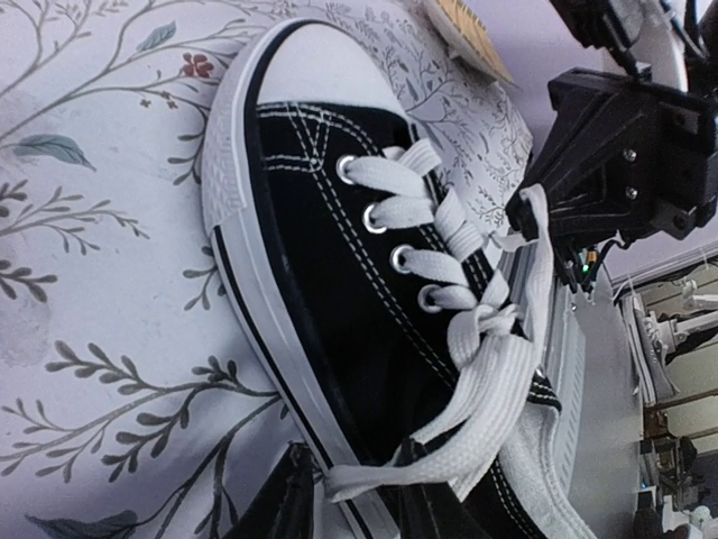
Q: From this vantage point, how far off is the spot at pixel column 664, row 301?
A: Approximately 0.951m
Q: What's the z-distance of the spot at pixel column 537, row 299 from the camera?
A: Approximately 0.111m
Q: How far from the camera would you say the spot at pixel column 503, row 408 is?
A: Approximately 0.088m
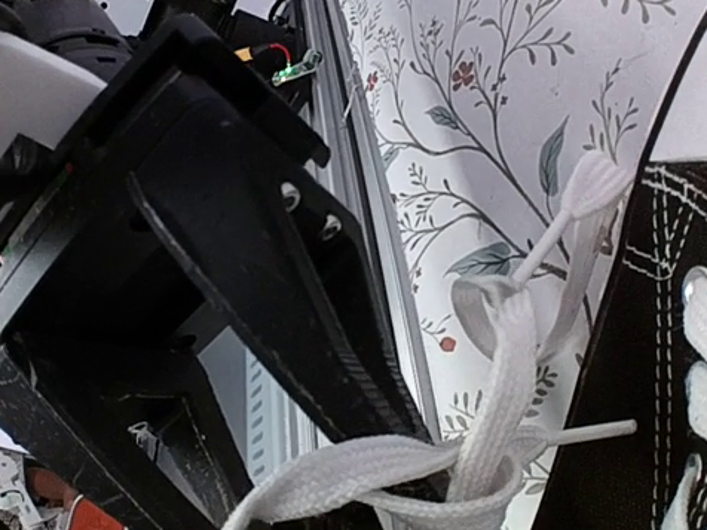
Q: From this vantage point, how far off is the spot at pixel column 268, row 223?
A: Approximately 0.080m
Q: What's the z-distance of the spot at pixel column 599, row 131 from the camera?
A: Approximately 0.147m
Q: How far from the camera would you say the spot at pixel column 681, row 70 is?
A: Approximately 0.090m
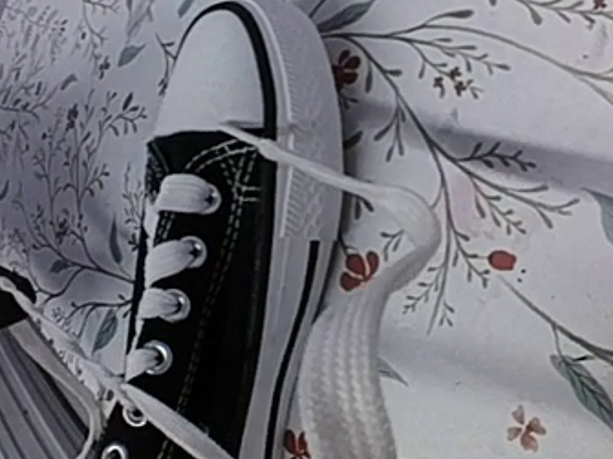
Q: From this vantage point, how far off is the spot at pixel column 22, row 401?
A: Approximately 0.385m
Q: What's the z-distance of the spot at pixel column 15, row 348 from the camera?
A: Approximately 0.408m
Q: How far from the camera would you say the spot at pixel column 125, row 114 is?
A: Approximately 0.332m
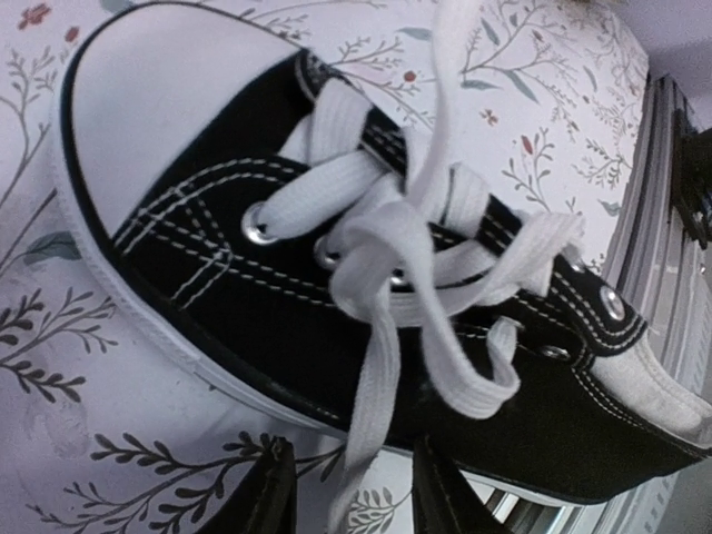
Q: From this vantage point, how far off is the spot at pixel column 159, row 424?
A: Approximately 0.092m
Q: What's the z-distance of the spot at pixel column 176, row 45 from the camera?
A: Approximately 0.077m
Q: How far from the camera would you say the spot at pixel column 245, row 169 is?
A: Approximately 0.075m
